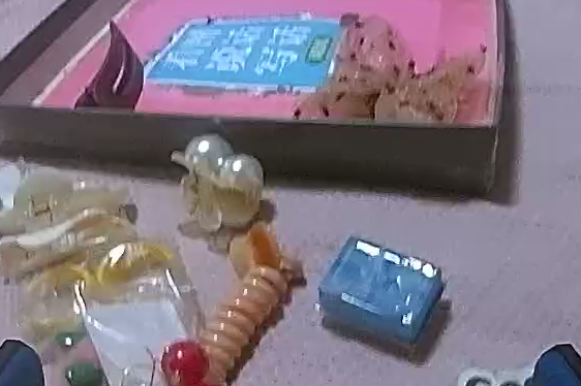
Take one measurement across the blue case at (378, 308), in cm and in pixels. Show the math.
Physical span ≈ 3.9 cm
Opposite edges: (366, 343), (398, 252)
Span in pixels = √((398 − 366)² + (343 − 252)²) = 96 px
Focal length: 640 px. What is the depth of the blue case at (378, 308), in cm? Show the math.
Distance from the camera = focal length × physical span / span in pixels = 640 × 3.9 / 96 = 26.0 cm
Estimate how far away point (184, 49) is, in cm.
42.8
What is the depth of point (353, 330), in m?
0.25
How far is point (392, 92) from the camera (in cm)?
31.0
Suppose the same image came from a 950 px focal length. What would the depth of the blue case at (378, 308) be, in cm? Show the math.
Distance from the camera = focal length × physical span / span in pixels = 950 × 3.9 / 96 = 38.6 cm
